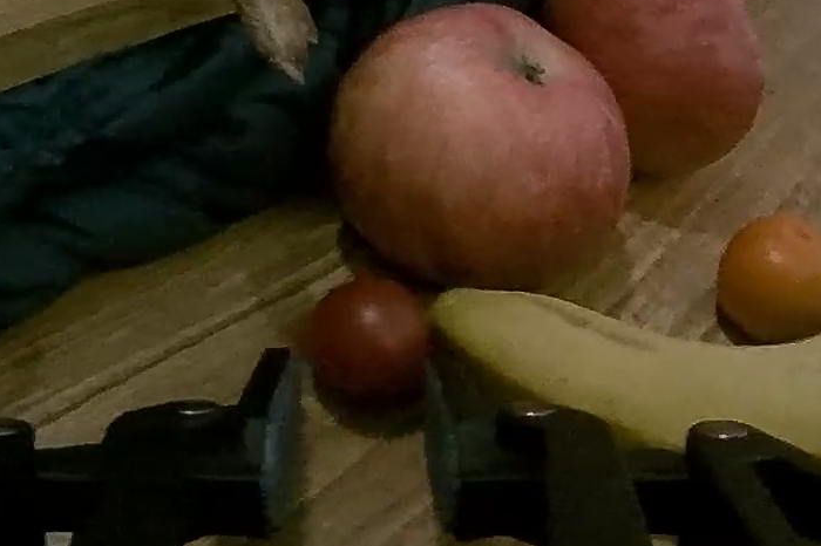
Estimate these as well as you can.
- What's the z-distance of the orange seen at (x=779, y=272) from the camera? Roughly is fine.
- roughly 18 centimetres
